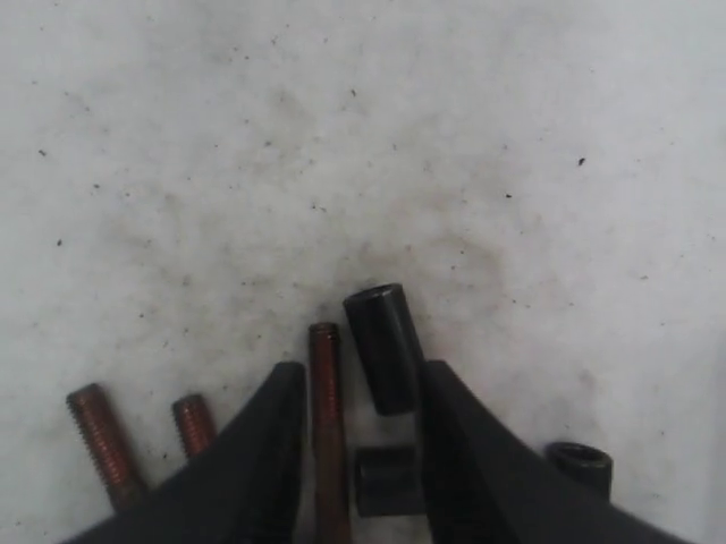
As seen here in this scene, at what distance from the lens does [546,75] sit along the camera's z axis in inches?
6.61

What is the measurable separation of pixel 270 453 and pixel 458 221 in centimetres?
10.0

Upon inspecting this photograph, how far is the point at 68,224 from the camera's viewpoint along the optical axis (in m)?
0.152

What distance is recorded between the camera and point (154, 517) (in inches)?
2.52

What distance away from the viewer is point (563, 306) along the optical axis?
16.8cm

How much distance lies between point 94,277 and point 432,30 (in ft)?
0.390

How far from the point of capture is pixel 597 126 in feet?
0.556

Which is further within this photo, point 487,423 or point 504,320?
point 504,320

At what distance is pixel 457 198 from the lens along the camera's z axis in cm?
16.4

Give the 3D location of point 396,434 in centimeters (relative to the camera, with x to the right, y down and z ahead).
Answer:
(0.9, 5.4, 16.1)

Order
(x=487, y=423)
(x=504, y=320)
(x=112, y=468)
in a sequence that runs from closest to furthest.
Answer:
(x=487, y=423) → (x=112, y=468) → (x=504, y=320)

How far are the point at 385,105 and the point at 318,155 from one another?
2.5cm

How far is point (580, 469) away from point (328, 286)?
0.086 meters

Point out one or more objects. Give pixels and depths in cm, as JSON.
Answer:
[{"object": "bare rust-brown bolt shank", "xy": [327, 398], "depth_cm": 15.0}, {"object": "short black cylindrical sleeve", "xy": [385, 340], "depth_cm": 14.5}]

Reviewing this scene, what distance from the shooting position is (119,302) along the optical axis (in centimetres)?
15.3

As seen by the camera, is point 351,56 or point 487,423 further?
point 351,56

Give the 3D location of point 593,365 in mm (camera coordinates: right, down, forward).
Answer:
(69, 36, 168)

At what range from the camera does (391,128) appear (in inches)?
6.39
